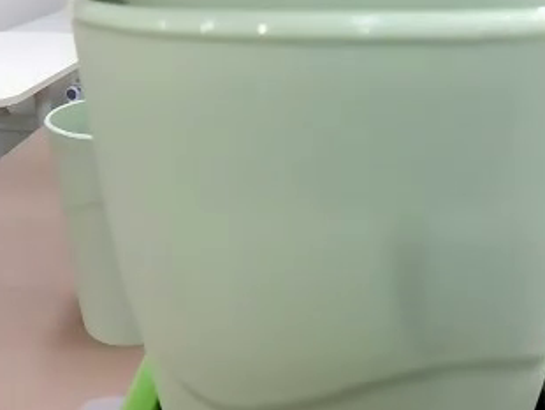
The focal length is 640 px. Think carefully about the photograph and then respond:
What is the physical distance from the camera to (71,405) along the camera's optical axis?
38.0cm

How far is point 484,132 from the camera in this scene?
0.062 m

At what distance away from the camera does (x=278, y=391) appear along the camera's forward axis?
0.266ft

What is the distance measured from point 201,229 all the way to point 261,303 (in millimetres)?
11

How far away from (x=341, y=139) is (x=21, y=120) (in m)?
1.198

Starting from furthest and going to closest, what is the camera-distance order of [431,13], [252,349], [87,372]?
1. [87,372]
2. [252,349]
3. [431,13]

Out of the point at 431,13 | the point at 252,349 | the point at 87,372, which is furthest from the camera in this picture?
the point at 87,372

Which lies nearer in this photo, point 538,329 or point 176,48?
point 176,48

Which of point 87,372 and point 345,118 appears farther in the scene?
point 87,372

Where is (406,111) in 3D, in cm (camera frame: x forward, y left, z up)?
(6.0, -1.3, 0.9)

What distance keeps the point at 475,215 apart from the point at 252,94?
0.028m

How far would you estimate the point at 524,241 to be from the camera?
7.2cm

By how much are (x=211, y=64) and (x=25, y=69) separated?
1.260 meters

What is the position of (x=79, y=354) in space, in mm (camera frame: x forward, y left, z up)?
(429, 135, -107)

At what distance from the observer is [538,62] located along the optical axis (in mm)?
59

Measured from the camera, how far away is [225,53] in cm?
5.9

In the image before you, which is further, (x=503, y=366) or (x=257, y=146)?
(x=503, y=366)

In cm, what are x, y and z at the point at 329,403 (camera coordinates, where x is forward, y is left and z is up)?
(8.1, -0.7, -2.6)

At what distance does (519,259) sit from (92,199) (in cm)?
34.0

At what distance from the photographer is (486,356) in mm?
80

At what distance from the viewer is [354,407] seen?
8.1 centimetres

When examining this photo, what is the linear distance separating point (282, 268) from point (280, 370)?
0.053 feet

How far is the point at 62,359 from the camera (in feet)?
1.383
